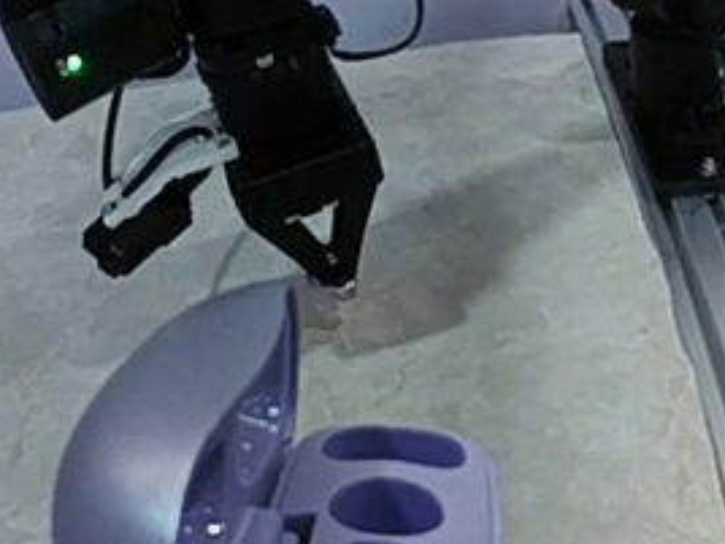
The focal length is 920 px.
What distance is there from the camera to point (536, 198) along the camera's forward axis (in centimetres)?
54.7

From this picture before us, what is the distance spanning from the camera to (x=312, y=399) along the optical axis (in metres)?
0.449

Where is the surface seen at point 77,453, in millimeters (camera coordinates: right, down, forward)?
(-26, 17, 80)

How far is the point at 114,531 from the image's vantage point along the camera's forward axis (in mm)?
74

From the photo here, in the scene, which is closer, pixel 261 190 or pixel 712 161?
pixel 261 190

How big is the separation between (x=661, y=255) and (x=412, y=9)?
39.2 cm

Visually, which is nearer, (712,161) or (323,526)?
(323,526)

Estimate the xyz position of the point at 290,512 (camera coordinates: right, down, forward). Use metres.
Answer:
(-0.008, 0.027, 0.101)

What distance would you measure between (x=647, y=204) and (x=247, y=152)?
253 mm

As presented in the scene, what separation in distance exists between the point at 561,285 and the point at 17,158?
1.502ft

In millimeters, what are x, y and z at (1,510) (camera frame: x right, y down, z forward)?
(-178, 117, 421)

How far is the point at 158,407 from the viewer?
8.4 cm

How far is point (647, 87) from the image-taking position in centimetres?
56.1

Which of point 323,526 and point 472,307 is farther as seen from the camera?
point 472,307

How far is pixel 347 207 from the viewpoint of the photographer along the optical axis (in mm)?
434

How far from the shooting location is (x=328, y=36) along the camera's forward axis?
39.7cm

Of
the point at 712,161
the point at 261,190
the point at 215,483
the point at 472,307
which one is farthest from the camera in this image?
the point at 712,161

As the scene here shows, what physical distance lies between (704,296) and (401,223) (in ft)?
0.609

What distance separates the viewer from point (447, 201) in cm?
56.0

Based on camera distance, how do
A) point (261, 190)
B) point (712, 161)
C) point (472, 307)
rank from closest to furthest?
point (261, 190), point (472, 307), point (712, 161)

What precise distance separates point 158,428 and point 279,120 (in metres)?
0.325

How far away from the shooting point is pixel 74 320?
1.741 ft

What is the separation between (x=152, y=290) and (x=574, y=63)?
35.9 centimetres
